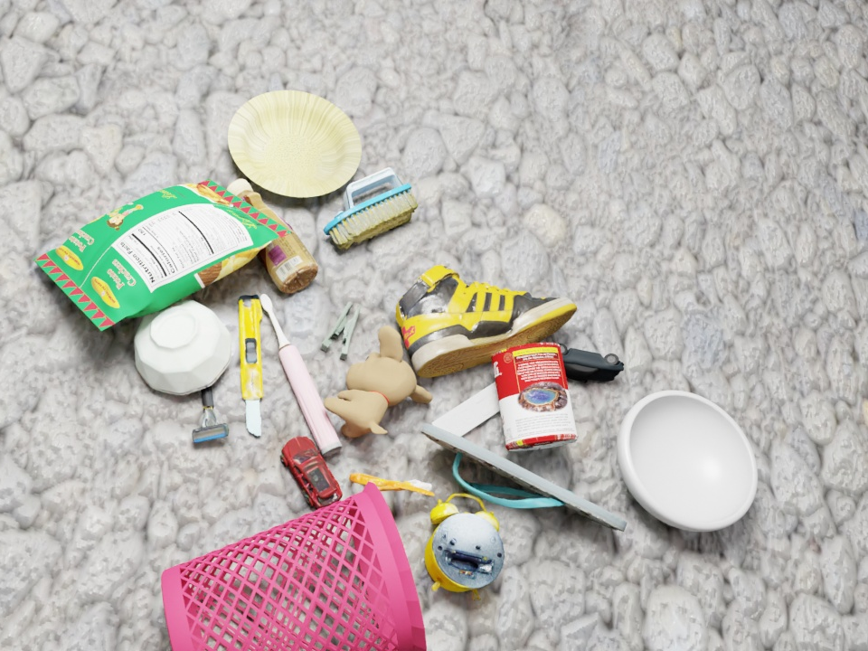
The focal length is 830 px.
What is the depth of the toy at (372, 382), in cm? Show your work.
Edge pixels: (324, 405), (403, 348)
Actual size parallel to the image plane ≈ 11.6 cm
Apparent size = sqrt((403 - 324)^2 + (405 - 348)^2) = 97 px
Distance from the camera = focal length * actual size / apparent size = 830 * 11.6 / 97 = 99.3 cm
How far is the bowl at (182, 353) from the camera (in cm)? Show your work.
Edge pixels: (133, 347), (232, 347)
Actual size parallel to the image plane ≈ 11.6 cm
Apparent size = 232 - 133 = 99 px
Distance from the camera = focal length * actual size / apparent size = 830 * 11.6 / 99 = 97.3 cm
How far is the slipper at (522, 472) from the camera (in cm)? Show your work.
Edge pixels: (421, 427), (624, 528)
Actual size parallel to the image plane ≈ 26.6 cm
Apparent size = sqrt((624 - 421)^2 + (528 - 427)^2) = 227 px
Distance from the camera = focal length * actual size / apparent size = 830 * 26.6 / 227 = 97.3 cm
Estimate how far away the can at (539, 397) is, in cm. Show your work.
Edge pixels: (524, 344), (542, 449)
Actual size parallel to the image plane ≈ 12.9 cm
Apparent size = sqrt((542 - 524)^2 + (449 - 344)^2) = 107 px
Distance from the camera = focal length * actual size / apparent size = 830 * 12.9 / 107 = 100.1 cm
